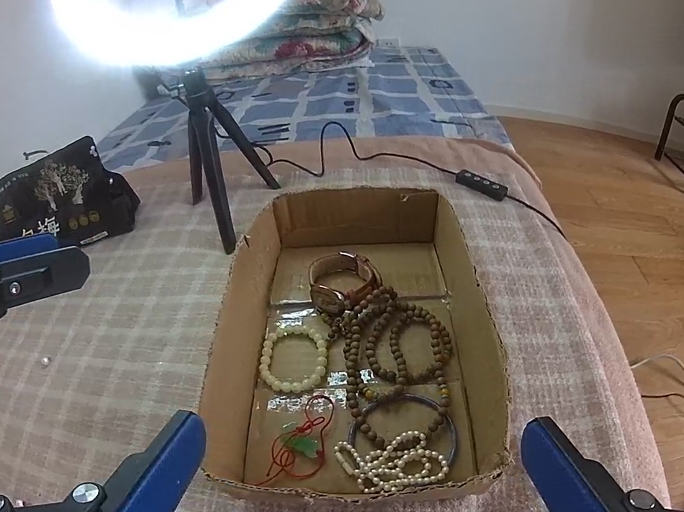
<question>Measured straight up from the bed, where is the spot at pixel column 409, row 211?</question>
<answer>4.2 centimeters</answer>
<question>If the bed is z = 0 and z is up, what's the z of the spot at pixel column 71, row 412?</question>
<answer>0.0 centimeters</answer>
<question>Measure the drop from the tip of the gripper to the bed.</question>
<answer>12.5 centimeters</answer>
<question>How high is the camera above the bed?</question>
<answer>24.5 centimeters</answer>
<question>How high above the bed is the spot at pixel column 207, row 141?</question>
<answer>10.8 centimeters</answer>
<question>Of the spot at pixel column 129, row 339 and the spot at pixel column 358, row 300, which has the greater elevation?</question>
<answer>the spot at pixel column 358, row 300</answer>
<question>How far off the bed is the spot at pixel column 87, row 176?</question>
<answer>9.9 centimeters</answer>
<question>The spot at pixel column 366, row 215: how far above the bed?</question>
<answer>3.8 centimeters</answer>
